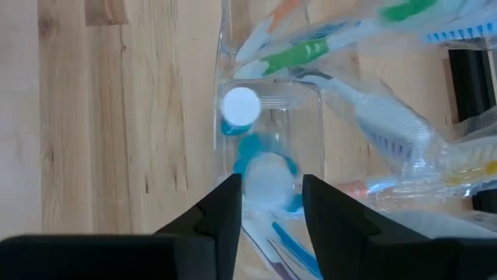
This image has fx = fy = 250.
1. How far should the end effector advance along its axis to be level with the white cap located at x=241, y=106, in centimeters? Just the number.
4.6
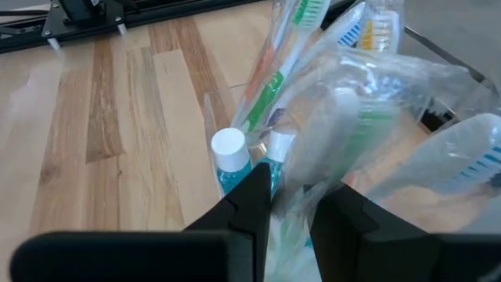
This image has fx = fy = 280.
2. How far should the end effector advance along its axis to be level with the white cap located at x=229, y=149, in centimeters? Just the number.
6.8
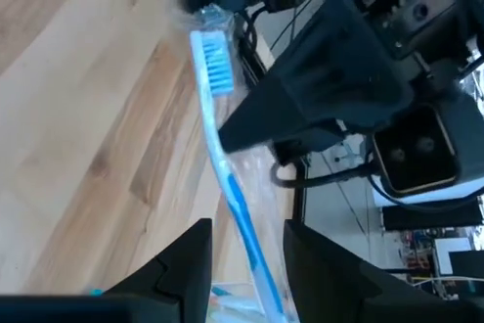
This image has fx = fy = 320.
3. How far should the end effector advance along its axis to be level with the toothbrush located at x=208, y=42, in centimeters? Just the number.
7.2
